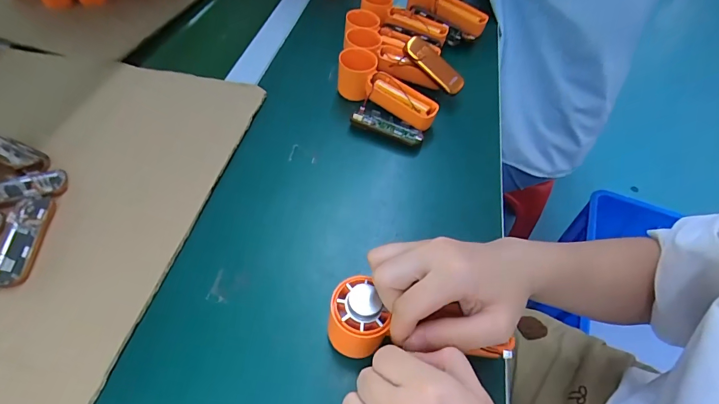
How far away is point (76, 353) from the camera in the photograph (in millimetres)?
267

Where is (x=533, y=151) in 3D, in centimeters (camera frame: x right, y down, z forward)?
(32.5, -9.5, 70.2)

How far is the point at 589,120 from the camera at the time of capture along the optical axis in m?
0.667

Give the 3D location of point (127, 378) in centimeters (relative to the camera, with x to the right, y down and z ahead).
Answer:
(-16.1, 12.3, 26.2)

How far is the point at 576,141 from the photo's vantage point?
27.58 inches

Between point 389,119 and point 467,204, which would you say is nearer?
point 467,204

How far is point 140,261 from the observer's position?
1.049 ft

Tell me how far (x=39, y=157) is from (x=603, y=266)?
0.516 meters

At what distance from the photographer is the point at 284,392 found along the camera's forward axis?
10.41 inches

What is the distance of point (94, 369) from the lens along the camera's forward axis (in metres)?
0.261

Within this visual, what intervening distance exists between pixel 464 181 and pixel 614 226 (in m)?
0.705

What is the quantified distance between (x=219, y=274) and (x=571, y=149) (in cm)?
67.0

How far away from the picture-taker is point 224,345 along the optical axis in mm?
277

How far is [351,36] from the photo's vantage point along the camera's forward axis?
456 mm

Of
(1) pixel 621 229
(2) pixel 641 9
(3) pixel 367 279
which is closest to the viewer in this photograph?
(3) pixel 367 279

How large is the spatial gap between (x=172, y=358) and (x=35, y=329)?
102 mm

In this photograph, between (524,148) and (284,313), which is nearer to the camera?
(284,313)

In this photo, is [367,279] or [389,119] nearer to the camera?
[367,279]

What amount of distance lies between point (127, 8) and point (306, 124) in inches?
15.51

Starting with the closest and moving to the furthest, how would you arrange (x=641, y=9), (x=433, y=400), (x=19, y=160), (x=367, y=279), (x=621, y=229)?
(x=433, y=400) < (x=367, y=279) < (x=19, y=160) < (x=641, y=9) < (x=621, y=229)

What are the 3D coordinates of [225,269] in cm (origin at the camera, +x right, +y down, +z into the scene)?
(-11.0, 5.6, 31.1)

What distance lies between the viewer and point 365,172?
1.266 feet

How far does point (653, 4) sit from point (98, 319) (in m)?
0.850
